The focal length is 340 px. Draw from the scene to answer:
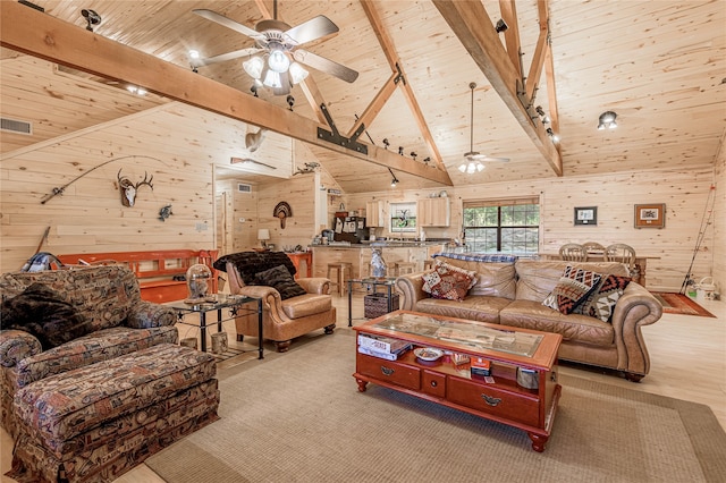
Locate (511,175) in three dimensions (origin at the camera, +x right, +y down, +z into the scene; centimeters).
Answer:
(328, -147, 751)

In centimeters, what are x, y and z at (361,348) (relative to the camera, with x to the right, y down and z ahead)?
(-1, 81, 256)

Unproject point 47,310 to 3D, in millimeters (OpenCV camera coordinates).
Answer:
(-2040, 443, 2189)

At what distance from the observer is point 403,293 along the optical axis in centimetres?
379

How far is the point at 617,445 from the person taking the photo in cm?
194

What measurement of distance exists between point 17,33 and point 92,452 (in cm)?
250

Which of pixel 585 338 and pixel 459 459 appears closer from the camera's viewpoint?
pixel 459 459

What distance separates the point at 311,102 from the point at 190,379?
4102 millimetres

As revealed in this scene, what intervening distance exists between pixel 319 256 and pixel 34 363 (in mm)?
5231

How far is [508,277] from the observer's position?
12.5 ft

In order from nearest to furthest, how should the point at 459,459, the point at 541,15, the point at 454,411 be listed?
the point at 459,459 → the point at 454,411 → the point at 541,15

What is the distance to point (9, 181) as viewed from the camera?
4.01 metres

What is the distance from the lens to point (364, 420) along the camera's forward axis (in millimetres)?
2199

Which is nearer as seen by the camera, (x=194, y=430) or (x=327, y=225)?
(x=194, y=430)

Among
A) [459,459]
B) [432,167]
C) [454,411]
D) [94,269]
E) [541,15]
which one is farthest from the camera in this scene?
[432,167]

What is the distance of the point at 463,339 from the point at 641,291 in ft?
5.48

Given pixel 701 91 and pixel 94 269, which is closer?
pixel 94 269

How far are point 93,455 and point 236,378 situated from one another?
1.22m

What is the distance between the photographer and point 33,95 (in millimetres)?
4094

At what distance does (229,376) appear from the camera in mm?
2846

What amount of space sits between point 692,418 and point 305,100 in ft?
22.0

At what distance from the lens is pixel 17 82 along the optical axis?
13.0 feet

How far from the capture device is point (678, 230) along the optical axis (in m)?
6.25
